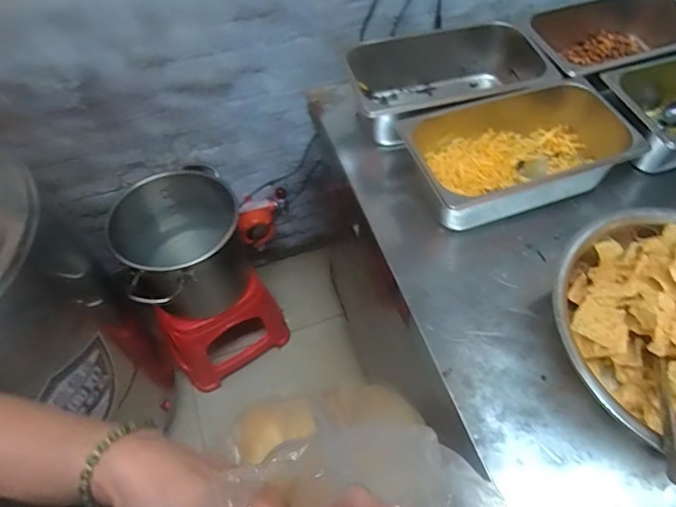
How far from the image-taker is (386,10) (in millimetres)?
1024

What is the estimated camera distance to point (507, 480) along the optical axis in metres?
0.518

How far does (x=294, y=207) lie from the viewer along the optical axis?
139.2cm

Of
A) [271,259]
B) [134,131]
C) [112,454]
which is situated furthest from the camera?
[271,259]

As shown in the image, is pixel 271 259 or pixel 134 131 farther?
pixel 271 259

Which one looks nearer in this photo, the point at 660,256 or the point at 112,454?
the point at 112,454

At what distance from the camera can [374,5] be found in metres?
1.010

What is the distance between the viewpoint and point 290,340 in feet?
4.777

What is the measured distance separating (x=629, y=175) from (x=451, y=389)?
1.598 ft

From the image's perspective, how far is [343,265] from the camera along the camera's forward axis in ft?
4.256

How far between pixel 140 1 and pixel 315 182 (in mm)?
583

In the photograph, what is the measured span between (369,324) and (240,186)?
1.605ft

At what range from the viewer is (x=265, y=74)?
105.0 cm

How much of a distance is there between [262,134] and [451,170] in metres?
0.576

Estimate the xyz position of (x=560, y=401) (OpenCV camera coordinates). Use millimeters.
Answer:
(259, 172, 557)

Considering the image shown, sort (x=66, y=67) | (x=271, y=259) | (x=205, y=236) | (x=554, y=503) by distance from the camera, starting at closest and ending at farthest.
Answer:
(x=554, y=503) → (x=66, y=67) → (x=205, y=236) → (x=271, y=259)

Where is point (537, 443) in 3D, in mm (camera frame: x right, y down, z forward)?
(221, 211, 532)

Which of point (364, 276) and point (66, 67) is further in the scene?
point (364, 276)

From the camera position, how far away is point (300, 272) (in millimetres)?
1621

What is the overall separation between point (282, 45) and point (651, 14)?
71.6cm

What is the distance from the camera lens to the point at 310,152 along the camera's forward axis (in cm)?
125.1

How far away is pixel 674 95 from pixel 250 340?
119.2 cm

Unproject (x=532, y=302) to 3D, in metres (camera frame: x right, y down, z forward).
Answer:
(0.254, 0.064, 0.629)
